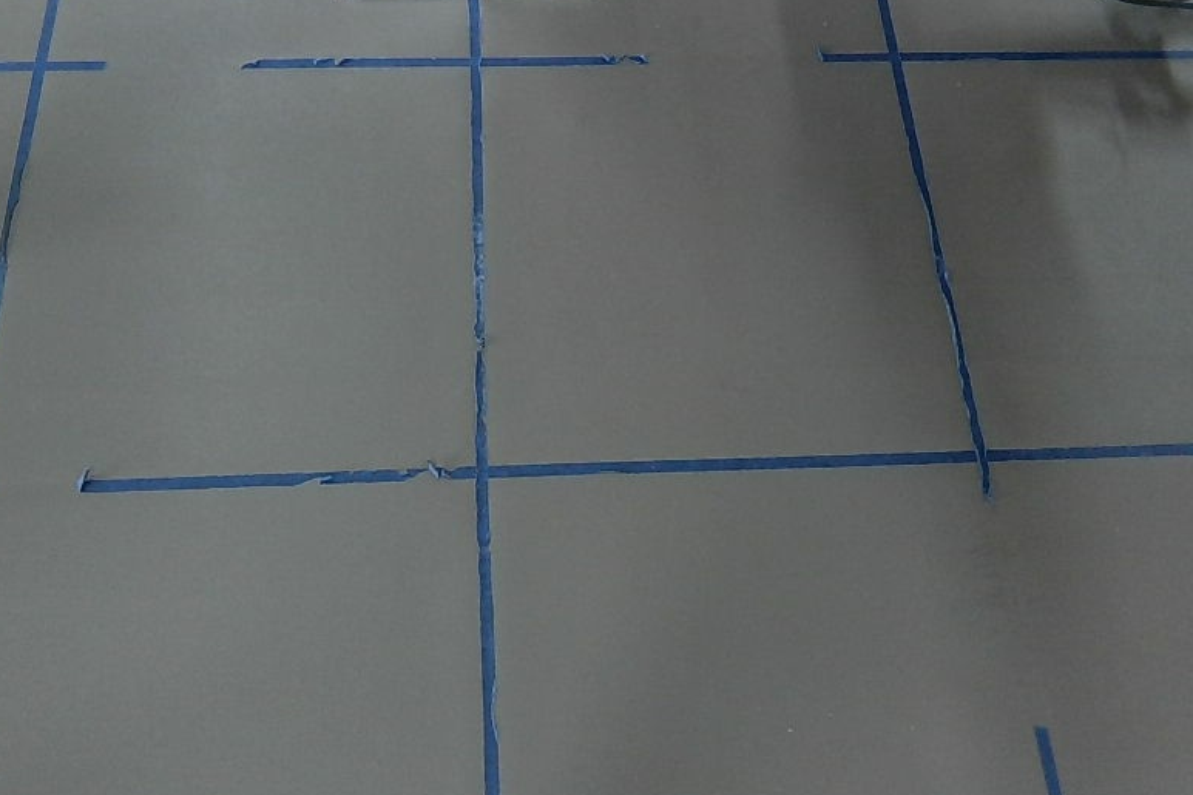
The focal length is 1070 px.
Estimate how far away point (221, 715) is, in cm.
75.6
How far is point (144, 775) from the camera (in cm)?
73.4
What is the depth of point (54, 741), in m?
0.74
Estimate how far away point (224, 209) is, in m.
0.92
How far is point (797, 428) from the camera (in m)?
0.86
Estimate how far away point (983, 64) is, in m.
1.02
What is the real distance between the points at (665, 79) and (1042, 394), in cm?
43.3
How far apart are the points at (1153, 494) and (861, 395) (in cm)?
23.9
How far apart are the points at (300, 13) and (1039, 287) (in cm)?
71.8
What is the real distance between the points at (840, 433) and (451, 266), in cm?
35.1
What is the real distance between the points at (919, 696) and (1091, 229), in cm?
45.4
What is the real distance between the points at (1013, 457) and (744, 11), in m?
0.49
